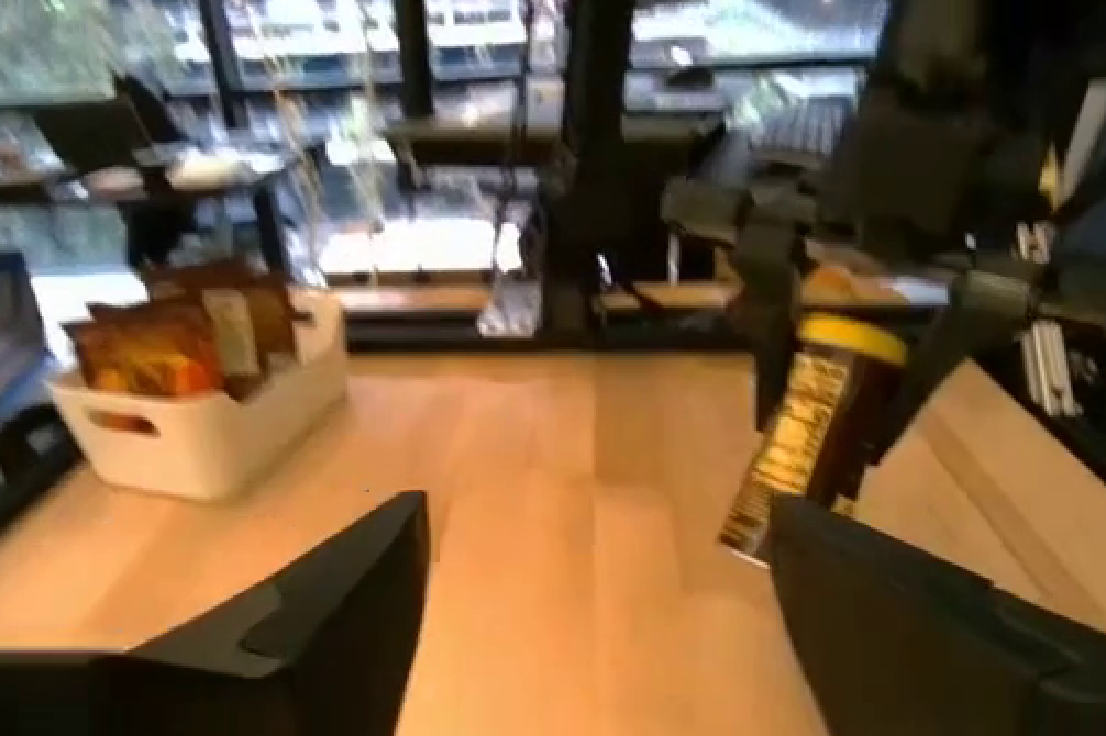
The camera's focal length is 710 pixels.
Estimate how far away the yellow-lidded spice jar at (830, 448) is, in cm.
28.3
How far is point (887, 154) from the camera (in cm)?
25.4
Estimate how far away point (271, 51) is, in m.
3.06
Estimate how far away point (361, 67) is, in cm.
312.1
